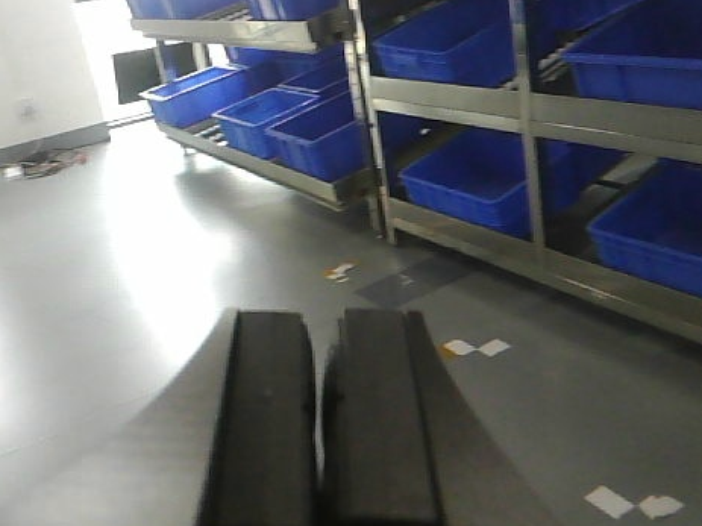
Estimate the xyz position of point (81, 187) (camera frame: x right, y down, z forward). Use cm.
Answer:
(-138.8, -38.8, 375.9)

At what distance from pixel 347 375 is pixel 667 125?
5.064ft

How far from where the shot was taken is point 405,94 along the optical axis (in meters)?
2.13

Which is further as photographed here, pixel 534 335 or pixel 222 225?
pixel 222 225

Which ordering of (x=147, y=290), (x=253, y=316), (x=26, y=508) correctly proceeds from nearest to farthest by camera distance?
(x=26, y=508) → (x=253, y=316) → (x=147, y=290)

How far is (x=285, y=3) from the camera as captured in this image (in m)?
2.25

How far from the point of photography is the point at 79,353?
2.13 m

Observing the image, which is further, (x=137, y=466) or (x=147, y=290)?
(x=147, y=290)

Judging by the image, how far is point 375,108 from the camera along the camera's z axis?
7.505 feet

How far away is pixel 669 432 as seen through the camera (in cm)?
152.3

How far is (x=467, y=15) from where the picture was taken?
219.5 centimetres

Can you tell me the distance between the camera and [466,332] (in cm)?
194.1

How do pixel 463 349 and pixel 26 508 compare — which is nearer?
pixel 26 508

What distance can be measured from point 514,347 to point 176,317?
1.00 meters

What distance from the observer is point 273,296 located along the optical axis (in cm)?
228.5

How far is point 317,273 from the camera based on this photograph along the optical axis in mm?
2384

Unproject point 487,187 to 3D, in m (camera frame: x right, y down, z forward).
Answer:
(0.419, -0.235, 2.329)

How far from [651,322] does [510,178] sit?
0.75 meters

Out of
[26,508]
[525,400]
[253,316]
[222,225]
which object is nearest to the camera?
[26,508]

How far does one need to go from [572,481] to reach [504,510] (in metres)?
1.46

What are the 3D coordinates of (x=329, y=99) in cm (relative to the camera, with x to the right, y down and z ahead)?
(-7.8, -62.1, 279.7)

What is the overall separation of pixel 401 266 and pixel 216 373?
2.25 m

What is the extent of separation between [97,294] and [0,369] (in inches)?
17.53
